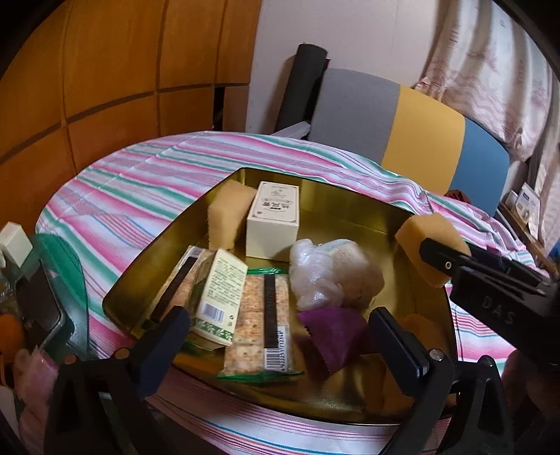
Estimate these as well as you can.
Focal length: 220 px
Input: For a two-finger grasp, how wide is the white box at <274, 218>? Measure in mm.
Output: 51 millimetres
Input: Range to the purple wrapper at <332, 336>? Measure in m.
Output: 0.139 metres
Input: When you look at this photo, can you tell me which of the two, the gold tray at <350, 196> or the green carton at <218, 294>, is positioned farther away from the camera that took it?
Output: The gold tray
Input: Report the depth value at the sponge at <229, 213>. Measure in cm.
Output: 21.0 centimetres
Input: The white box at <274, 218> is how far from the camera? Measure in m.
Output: 0.211 metres
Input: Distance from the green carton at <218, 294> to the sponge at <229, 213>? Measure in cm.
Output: 9.5 centimetres
